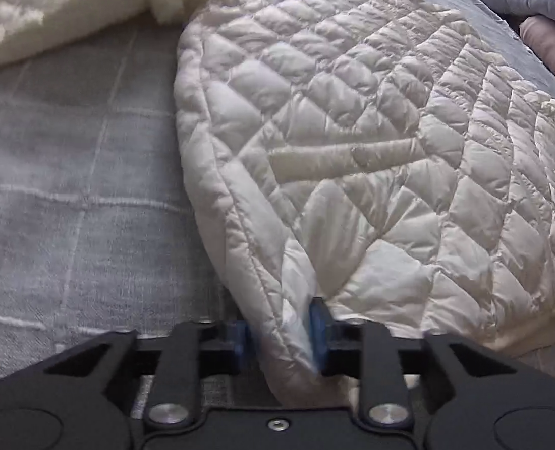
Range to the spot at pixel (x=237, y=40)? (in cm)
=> 26.0 cm.
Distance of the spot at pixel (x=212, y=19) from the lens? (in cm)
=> 26.8 cm.
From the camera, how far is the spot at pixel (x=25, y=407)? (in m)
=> 0.053 m.
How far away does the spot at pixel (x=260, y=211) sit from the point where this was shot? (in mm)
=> 163 mm.
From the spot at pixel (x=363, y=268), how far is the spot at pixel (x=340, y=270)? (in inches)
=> 0.5 in.
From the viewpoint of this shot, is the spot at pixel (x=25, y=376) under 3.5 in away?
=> Yes.
